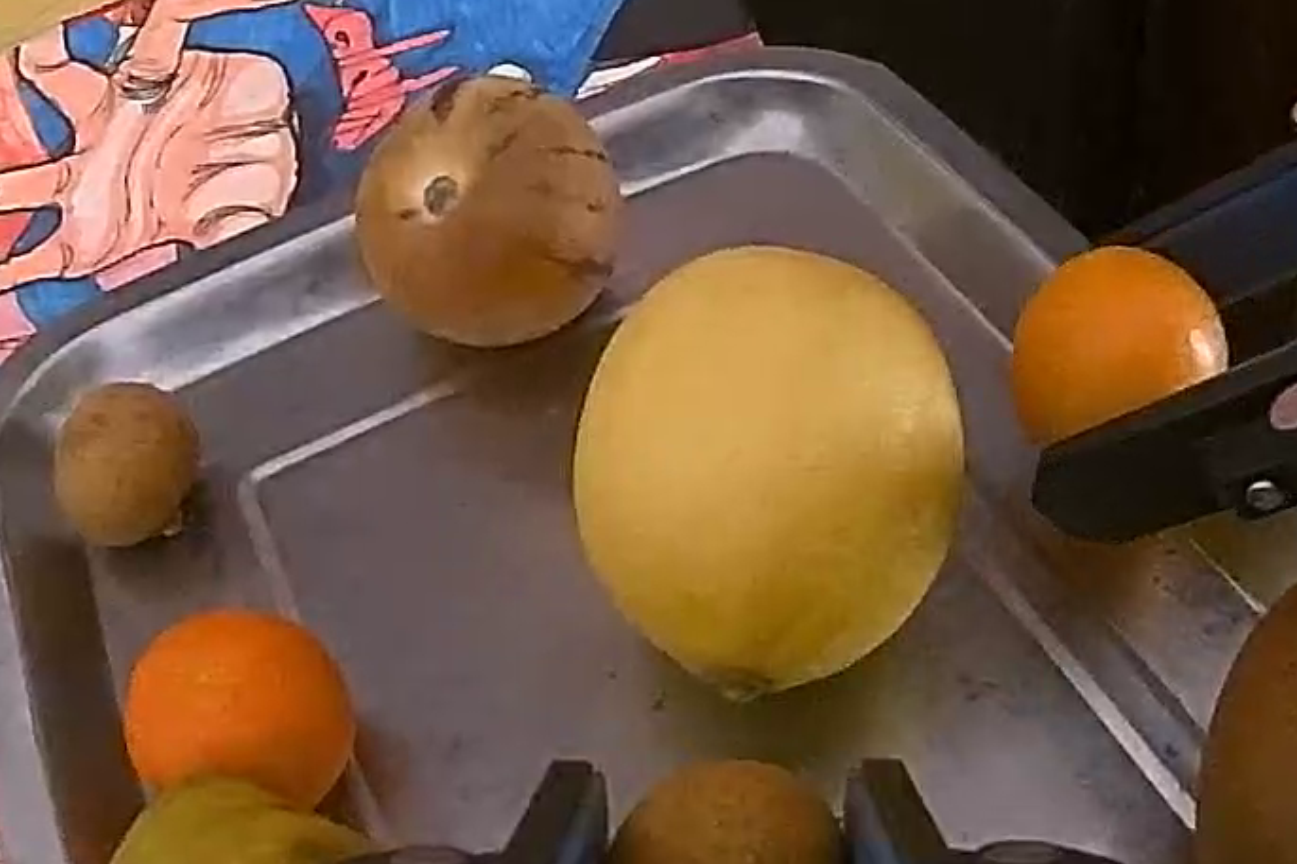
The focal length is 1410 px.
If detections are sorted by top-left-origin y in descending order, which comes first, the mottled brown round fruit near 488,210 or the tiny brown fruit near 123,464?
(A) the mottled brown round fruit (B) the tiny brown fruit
B
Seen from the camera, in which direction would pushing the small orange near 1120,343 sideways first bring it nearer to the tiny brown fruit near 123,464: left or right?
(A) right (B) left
B
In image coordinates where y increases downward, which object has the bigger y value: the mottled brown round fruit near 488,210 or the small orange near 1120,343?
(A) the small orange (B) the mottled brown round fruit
A
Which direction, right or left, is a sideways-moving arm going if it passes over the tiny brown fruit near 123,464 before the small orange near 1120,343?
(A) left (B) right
B
